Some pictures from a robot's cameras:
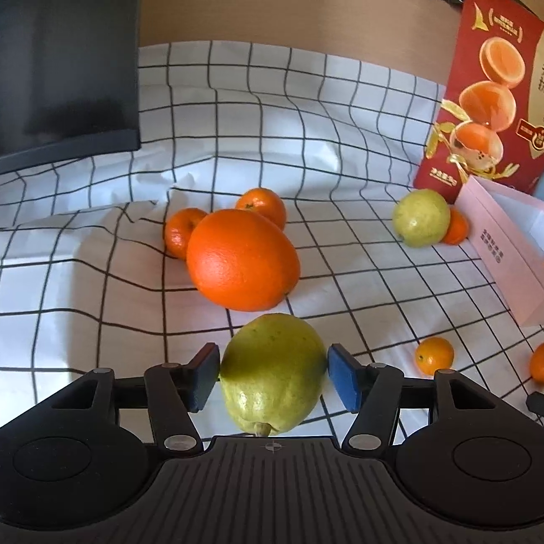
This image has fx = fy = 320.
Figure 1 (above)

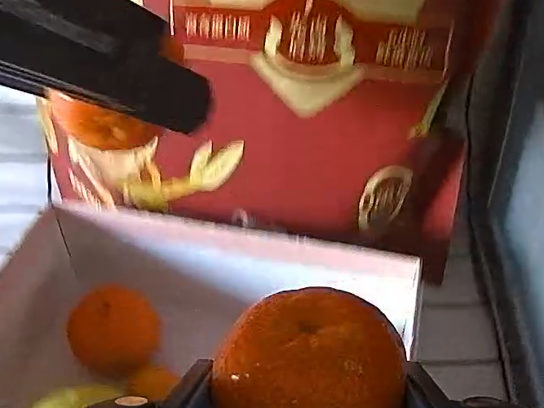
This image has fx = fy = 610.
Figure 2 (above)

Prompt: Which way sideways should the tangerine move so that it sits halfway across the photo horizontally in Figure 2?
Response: Right.

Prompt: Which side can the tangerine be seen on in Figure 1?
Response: Left.

